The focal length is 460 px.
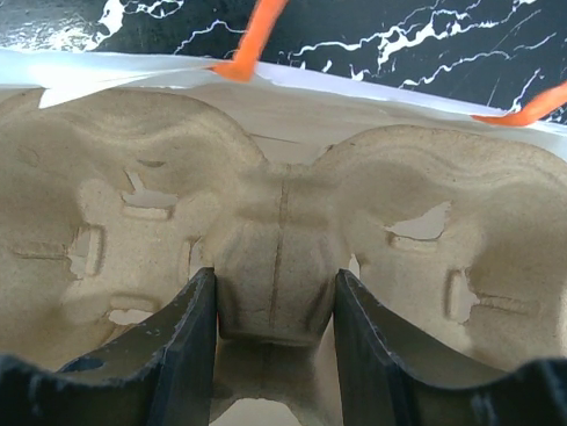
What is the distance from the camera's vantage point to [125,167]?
0.508 ft

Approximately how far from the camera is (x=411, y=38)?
0.401 m

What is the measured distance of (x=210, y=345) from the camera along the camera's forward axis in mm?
112

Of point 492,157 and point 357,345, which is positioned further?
point 492,157

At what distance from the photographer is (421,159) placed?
0.141m

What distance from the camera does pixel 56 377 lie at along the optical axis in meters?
0.040

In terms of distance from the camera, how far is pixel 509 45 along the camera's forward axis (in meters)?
0.434

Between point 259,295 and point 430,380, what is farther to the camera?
point 259,295

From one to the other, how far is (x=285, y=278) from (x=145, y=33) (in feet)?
0.896

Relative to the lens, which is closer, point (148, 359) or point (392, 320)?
point (148, 359)

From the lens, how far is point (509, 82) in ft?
1.447

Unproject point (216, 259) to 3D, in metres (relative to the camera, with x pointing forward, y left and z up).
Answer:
(0.135, 0.020, -0.014)

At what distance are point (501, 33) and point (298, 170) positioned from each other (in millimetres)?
389

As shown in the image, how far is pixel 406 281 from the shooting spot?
0.577 feet

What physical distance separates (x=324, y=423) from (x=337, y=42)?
32.3 cm

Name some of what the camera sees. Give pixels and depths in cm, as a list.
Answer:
- cardboard cup tray (68, 225): 16.5 cm

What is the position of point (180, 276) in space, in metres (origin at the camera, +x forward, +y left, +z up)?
(0.171, 0.039, -0.024)

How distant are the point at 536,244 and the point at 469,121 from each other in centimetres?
4.8
